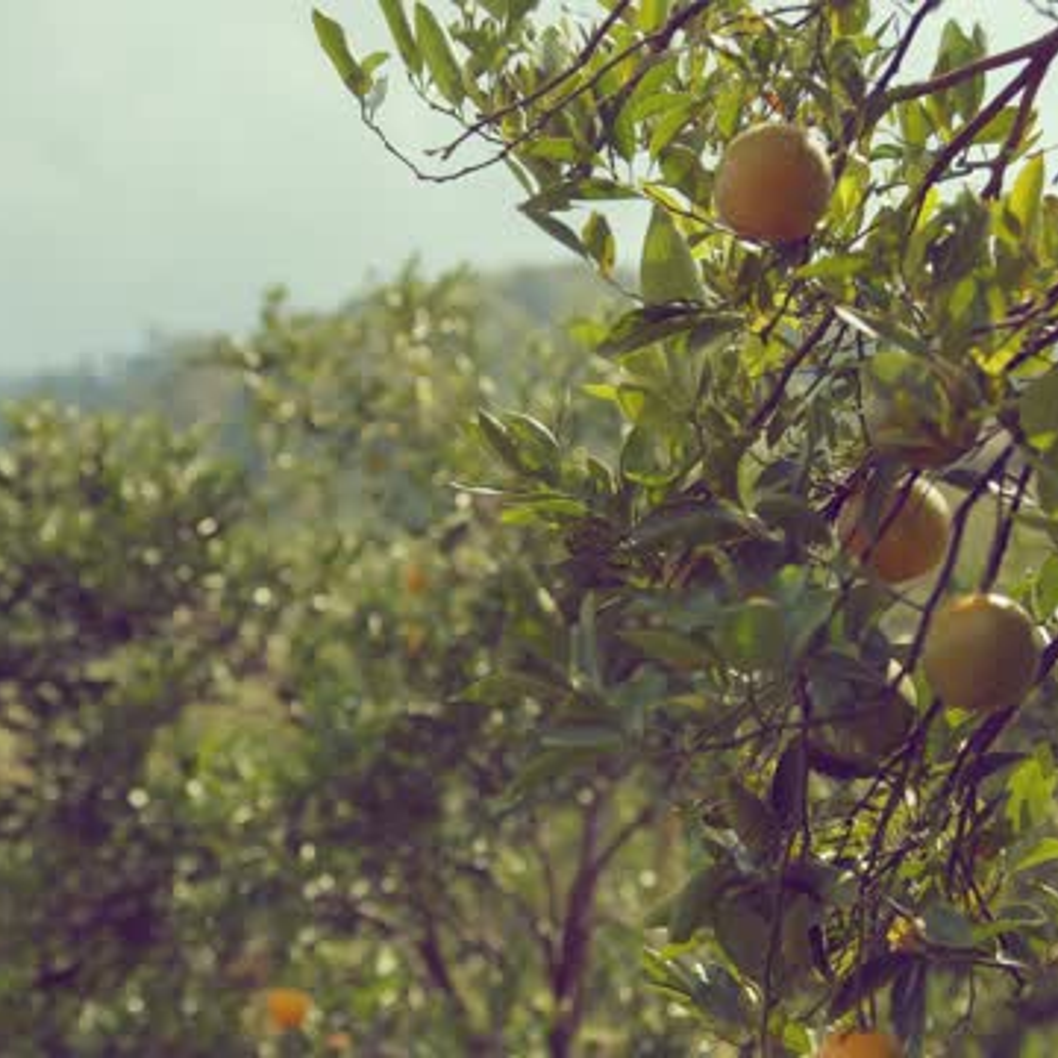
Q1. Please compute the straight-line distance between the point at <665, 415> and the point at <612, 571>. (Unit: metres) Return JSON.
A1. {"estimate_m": 0.1}

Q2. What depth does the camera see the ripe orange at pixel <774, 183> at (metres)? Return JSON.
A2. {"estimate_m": 1.5}

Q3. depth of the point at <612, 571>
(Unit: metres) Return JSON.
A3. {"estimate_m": 1.6}

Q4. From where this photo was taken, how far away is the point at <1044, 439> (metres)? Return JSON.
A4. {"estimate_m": 1.4}

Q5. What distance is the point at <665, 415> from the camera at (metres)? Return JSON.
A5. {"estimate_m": 1.5}

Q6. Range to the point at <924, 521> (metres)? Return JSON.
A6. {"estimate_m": 1.5}

